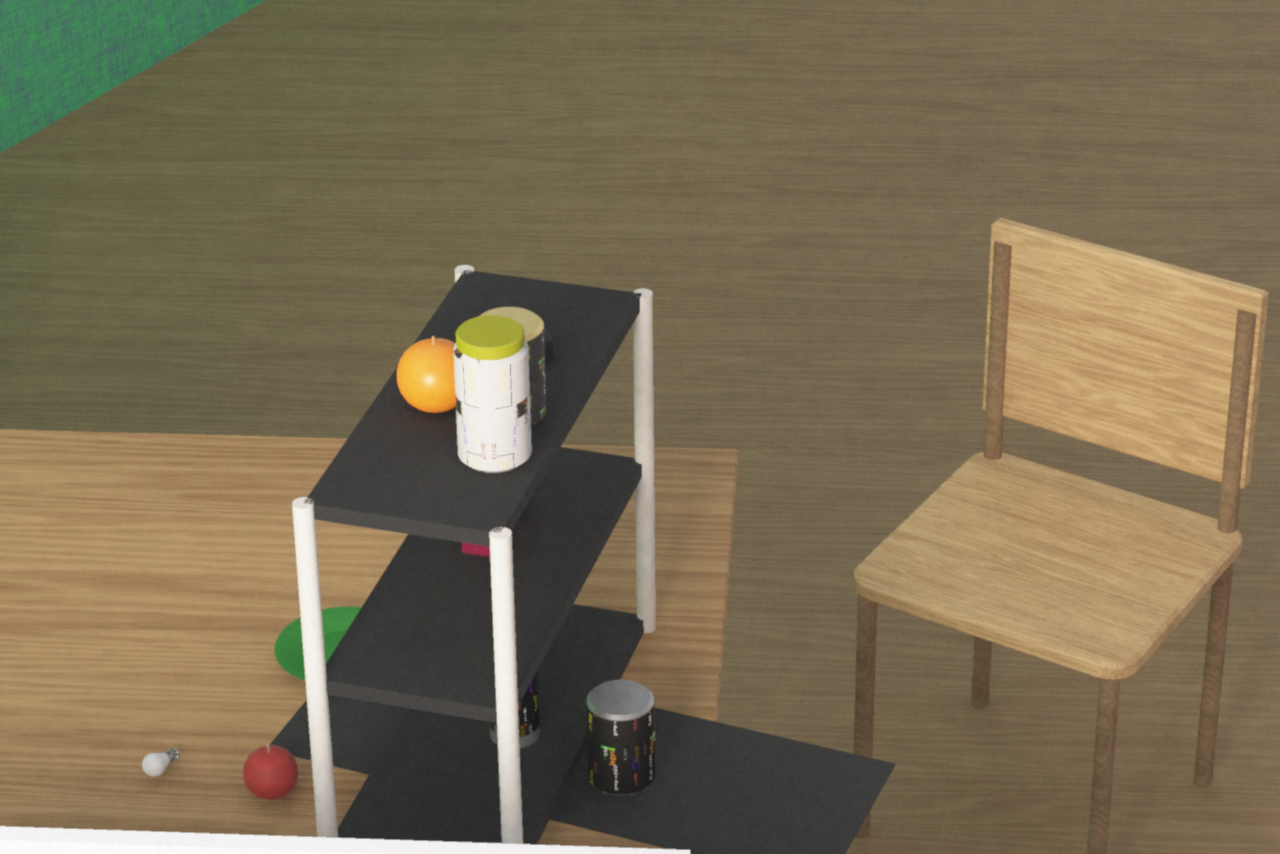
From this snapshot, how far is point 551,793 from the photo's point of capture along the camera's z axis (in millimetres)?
3708

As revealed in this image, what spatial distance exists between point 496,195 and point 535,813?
10.661 ft

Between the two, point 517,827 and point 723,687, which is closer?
point 517,827

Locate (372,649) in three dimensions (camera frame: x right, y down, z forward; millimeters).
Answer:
(-281, 234, 3568)

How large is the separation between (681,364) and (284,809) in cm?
260.3

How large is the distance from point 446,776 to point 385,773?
2.67 inches

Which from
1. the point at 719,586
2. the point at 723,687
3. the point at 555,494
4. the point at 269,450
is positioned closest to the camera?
the point at 555,494

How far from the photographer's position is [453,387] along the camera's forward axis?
351.9 centimetres

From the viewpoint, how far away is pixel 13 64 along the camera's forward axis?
6.942 metres

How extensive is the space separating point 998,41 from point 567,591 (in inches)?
156.18

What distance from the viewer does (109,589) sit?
4088mm

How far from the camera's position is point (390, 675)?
3.528 meters

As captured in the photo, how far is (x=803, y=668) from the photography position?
5.404m

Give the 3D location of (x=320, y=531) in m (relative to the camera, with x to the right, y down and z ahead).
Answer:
(-0.395, 0.129, 4.192)

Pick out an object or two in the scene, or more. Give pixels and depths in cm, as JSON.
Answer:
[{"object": "bulb", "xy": [158, 762], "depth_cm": 375.7}]

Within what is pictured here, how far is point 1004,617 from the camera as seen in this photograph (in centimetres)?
471.4

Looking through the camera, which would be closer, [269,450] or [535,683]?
[535,683]

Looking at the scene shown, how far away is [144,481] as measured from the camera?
429.5cm
